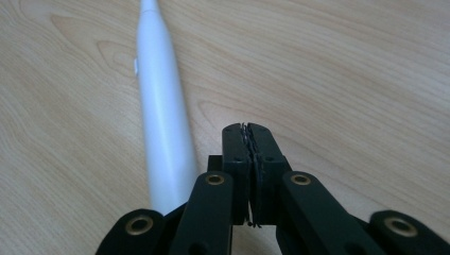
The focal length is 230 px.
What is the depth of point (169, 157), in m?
0.12
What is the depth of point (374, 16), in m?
0.17
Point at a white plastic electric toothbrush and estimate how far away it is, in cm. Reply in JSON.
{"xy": [172, 170], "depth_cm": 12.1}
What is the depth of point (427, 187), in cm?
12.0
